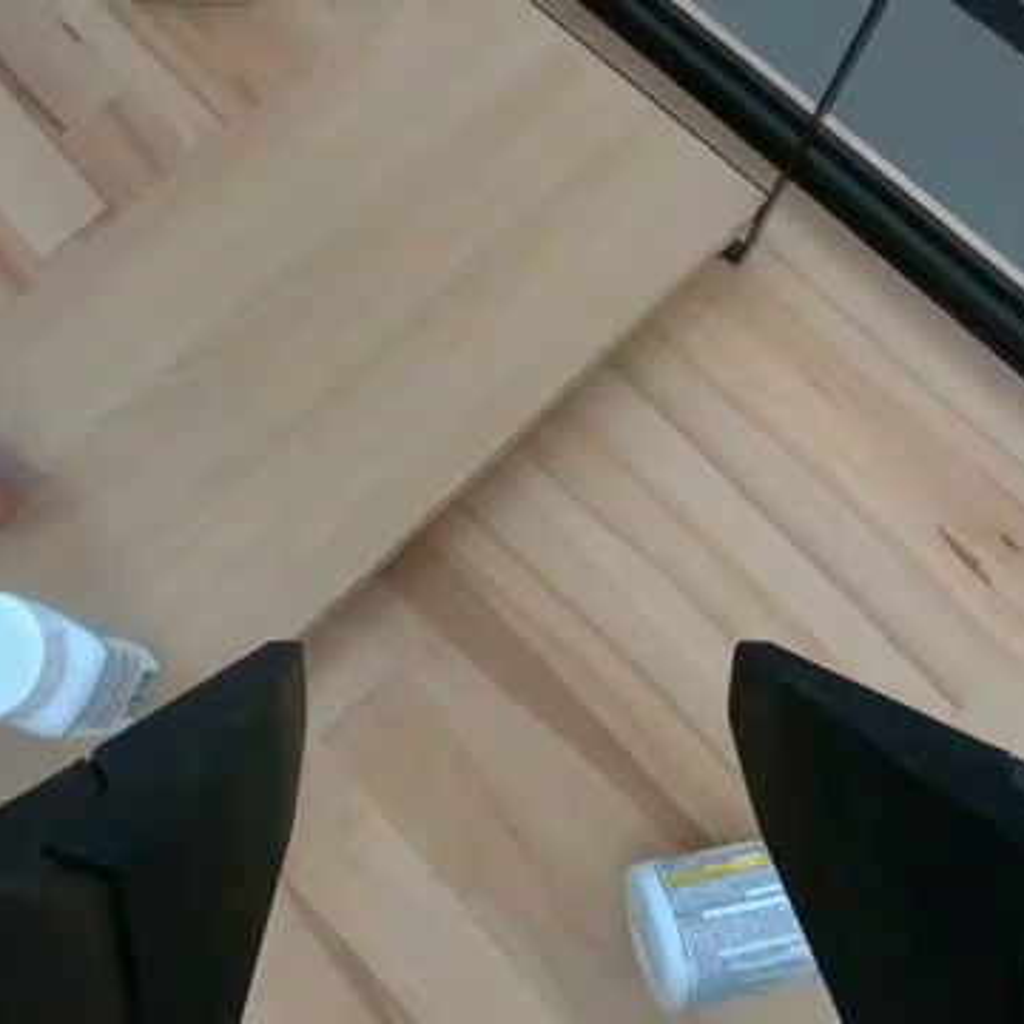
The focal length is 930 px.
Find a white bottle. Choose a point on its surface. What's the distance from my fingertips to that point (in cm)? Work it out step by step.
Where the fingertips would meet: at (531, 678), depth ≈ 10.9 cm
White bottle: at (24, 669), depth ≈ 27.8 cm
Ahead = object depth - fingertip depth = 27.8 - 10.9 = 16.9 cm
Right of the fingertips ≈ -13.6 cm
Down from the fingertips ≈ 2.6 cm
Distance = sqrt(ahead^2 + right^2 + down^2) = sqrt(16.9^2 + (-13.6)^2 + 2.6^2) = 21.8 cm
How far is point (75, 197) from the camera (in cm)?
46.6
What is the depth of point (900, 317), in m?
0.427
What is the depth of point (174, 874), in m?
0.067
